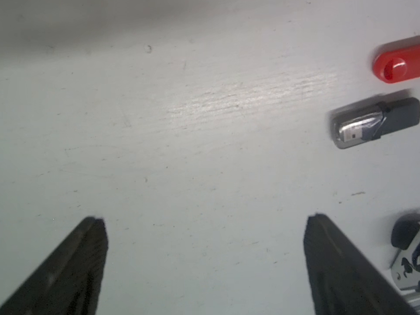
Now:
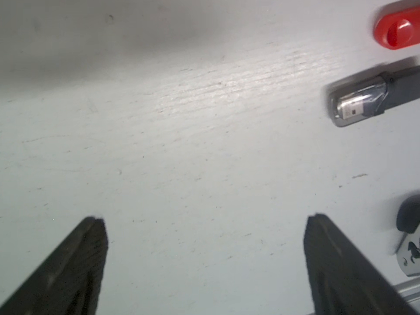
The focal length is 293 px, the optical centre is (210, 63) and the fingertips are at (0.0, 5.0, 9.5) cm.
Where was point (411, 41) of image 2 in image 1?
[405, 76]
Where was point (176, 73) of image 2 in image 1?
[200, 96]
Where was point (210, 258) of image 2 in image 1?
[219, 262]
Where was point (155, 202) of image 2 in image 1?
[174, 208]
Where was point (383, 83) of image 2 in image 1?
[380, 111]
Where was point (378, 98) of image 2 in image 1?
[375, 124]
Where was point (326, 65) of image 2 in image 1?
[330, 93]
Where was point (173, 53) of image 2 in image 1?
[199, 79]
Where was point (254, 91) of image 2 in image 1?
[266, 114]
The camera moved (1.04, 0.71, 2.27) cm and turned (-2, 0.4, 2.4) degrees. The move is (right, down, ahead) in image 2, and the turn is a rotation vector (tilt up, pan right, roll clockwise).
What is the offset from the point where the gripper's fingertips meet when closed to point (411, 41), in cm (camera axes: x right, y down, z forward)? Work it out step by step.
In image 1: (405, 76)
Lens distortion: small, but non-square pixels can throw off triangulation
Depth by eye ~ 14.6 cm
Right of the camera = (x - centre x) * depth / focal length = (411 - 210) * 14.6 / 293 = 10.0 cm
Down from the camera = (y - centre y) * depth / focal length = (41 - 63) * 14.6 / 293 = -1.1 cm
From the fingertips = (right, down, depth) - fingertips = (10.0, -1.1, 14.6) - (0.0, 5.0, 9.5) = (10.0, -6.1, 5.1) cm
Would closing now pinch that exact spot? no
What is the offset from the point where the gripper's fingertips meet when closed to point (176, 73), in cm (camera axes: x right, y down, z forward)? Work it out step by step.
In image 1: (200, 96)
Lens distortion: small
Corrected for the turn = (200, 96) rotated by (2, -0.4, -2.4) degrees = (199, 86)
Shift in x = 199 - 176 = 23 px
Pixels from centre = 199 - 210 = -11 px
Depth = (focal length * move right - pixels from centre * move ahead) / shift = (293 * 1.04 - (-11) * 2.27) / 23 = (304.72 - (-24.97)) / 23 = 329.69 / 23 = 14.3 cm
Right of the camera = (x - centre x) * depth / focal length = (176 - 210) * 14.3 / 293 = -1.7 cm
Down from the camera = (y - centre y) * depth / focal length = (73 - 63) * 14.3 / 293 = 0.5 cm
From the fingertips = (right, down, depth) - fingertips = (-1.7, 0.5, 14.3) - (0.0, 5.0, 9.5) = (-1.7, -4.5, 4.8) cm
Would closing now pinch that exact spot? no
